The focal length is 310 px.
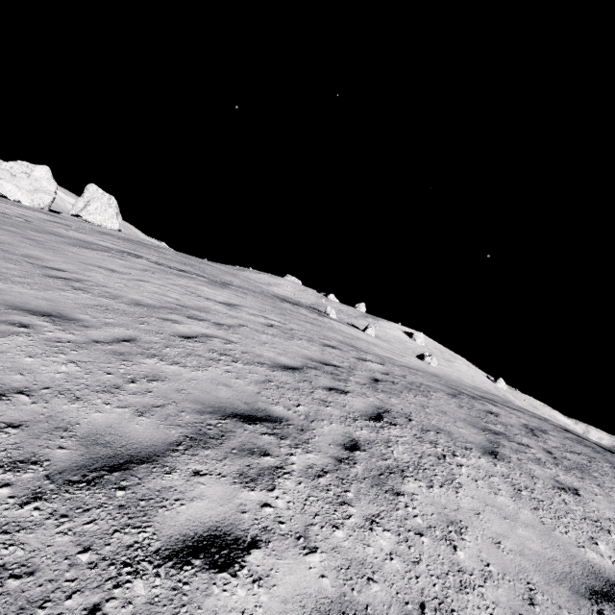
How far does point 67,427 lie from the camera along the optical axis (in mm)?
2951

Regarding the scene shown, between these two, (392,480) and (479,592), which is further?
(392,480)

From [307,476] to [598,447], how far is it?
12.2m

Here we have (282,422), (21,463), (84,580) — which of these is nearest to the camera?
(84,580)

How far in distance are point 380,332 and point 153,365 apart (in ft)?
223

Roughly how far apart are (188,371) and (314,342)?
5.75 m

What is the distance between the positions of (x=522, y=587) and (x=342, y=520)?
1.70m

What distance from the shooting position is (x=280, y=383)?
5.62 m

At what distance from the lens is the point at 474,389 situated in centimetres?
1447

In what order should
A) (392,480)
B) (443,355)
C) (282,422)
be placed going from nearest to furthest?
(392,480) < (282,422) < (443,355)

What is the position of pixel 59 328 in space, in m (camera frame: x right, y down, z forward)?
(-3.97, 0.33, 4.91)

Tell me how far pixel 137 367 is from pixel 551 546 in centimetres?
565

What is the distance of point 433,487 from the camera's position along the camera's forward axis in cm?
385

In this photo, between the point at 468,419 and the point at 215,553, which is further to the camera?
the point at 468,419

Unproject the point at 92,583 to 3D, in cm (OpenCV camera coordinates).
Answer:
(-126, 163, 181)

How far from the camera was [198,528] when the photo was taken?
2.36 metres

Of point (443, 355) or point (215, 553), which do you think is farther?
point (443, 355)

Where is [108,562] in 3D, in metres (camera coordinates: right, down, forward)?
(-1.26, 1.61, 1.94)

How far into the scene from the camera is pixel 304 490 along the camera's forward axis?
3096 mm

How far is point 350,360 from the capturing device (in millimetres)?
9477

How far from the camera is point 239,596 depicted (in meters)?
1.99

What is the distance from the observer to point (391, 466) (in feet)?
13.2

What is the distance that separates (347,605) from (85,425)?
2798 millimetres
